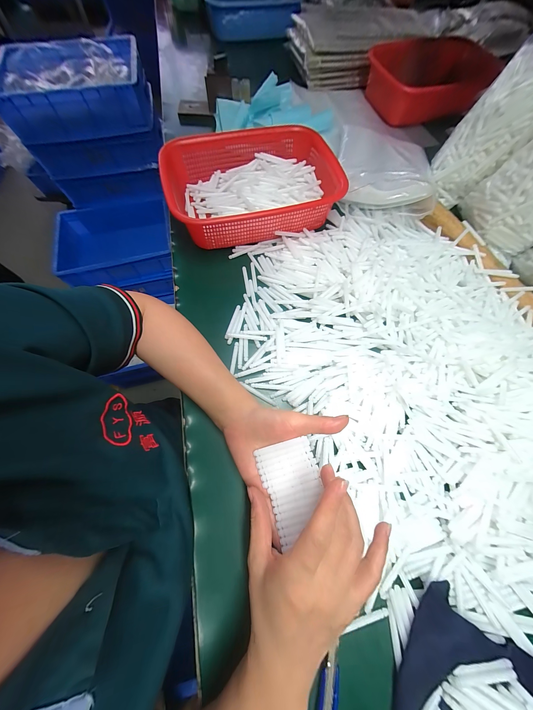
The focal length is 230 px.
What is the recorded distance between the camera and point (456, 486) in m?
0.271

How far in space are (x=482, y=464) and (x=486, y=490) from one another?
0.089 ft

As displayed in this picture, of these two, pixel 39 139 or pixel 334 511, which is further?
pixel 39 139

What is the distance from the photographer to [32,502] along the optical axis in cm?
14.4

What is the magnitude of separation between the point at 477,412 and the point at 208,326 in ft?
1.347

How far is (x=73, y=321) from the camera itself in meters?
0.208

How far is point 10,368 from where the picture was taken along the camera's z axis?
0.486 ft

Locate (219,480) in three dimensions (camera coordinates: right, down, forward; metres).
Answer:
(-0.059, 0.159, 0.288)

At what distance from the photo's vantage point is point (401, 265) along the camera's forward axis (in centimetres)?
35.6

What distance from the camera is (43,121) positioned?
67.8 cm

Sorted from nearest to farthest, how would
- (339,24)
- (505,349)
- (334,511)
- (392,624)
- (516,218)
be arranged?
1. (334,511)
2. (392,624)
3. (505,349)
4. (516,218)
5. (339,24)

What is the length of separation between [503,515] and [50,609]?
0.405 m

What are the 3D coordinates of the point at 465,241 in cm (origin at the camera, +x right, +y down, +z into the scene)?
(33.9, -19.3, 38.9)

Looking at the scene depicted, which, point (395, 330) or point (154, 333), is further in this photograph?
point (395, 330)

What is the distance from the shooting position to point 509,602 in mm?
237

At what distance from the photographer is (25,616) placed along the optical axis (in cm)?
12.8

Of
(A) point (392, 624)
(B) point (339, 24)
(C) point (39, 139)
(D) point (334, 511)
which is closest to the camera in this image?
(D) point (334, 511)

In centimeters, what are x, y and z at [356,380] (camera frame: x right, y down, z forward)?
(12.3, 3.6, 31.3)

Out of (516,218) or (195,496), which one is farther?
(516,218)

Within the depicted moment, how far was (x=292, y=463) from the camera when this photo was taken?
0.755 feet

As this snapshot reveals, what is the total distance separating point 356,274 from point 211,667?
0.492 m

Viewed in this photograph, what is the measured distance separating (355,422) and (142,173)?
3.508 feet

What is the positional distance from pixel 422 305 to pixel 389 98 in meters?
0.525
